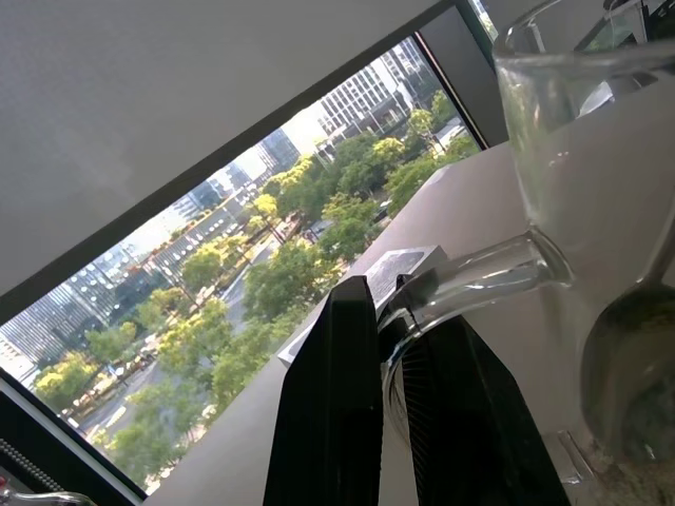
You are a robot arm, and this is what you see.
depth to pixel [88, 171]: 54.2 centimeters.
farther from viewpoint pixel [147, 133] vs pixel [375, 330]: Pixel [147, 133].
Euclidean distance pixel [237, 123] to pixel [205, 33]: 14.2 centimeters.
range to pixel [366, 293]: 7.8 centimeters.
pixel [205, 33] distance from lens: 64.6 centimeters.
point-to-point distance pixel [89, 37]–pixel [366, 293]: 65.2 centimeters.
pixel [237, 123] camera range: 66.3 centimeters.
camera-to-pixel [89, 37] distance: 55.8 centimeters.
